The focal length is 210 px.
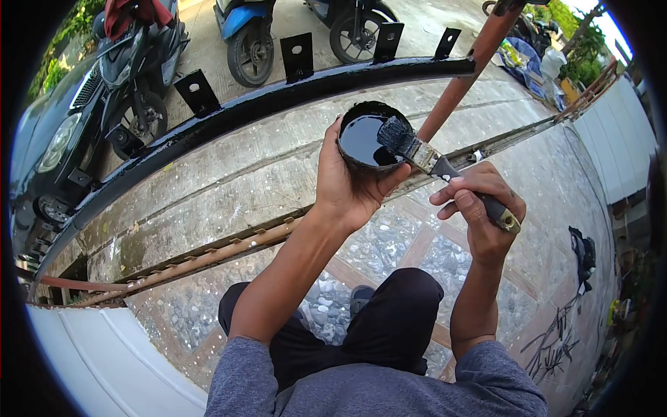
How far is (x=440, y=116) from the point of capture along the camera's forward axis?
42.7 cm

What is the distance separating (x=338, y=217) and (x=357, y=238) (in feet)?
2.03

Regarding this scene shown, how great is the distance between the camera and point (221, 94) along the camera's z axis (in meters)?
1.21

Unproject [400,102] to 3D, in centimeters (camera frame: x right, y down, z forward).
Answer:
(38.9, -60.7, 117.9)

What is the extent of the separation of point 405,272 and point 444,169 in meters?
0.24

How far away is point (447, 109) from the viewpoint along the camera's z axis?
0.40 metres

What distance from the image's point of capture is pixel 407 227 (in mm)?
842

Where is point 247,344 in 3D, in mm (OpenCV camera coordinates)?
(-120, 191, 220)

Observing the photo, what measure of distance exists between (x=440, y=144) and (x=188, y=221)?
54.28 inches

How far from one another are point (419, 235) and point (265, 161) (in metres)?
0.79

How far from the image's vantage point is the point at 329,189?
21.5 centimetres

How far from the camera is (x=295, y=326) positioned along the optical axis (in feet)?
1.30

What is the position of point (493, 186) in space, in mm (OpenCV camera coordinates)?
(137, -13, 149)

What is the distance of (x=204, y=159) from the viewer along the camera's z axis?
100.7 centimetres

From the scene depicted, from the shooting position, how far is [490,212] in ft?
0.53

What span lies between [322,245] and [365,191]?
8.3 cm

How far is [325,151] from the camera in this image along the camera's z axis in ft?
0.75
